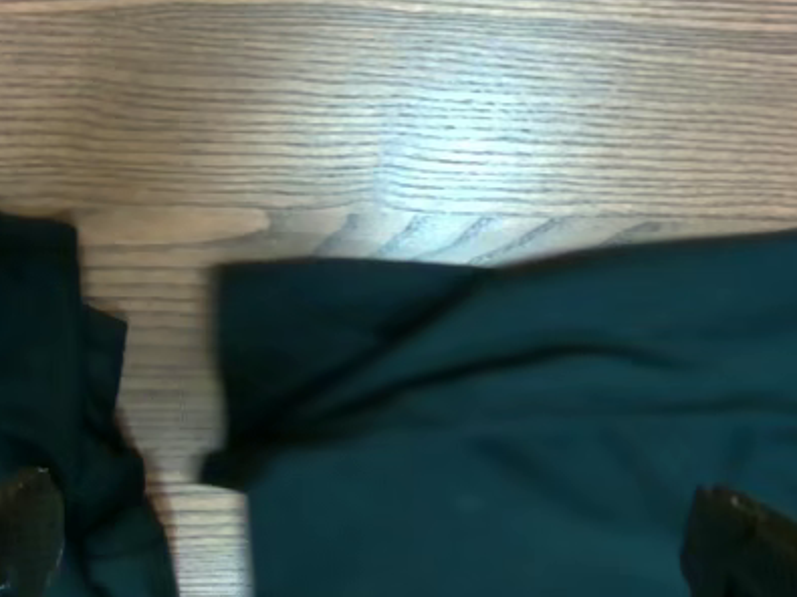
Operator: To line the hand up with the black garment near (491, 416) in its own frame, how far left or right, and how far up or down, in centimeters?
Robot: right: 5.6 centimeters, then down: 13.1 centimeters
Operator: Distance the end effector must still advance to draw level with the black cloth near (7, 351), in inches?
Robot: roughly 6.0 inches
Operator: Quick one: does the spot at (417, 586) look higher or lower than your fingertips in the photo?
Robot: lower
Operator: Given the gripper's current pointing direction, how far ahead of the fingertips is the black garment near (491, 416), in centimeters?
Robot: roughly 18.6 centimeters
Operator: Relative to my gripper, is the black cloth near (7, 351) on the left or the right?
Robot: left
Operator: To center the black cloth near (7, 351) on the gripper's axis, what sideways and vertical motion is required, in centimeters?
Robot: left: 15.0 centimeters, then down: 7.3 centimeters
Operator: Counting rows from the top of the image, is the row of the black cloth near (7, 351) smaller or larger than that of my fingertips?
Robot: smaller
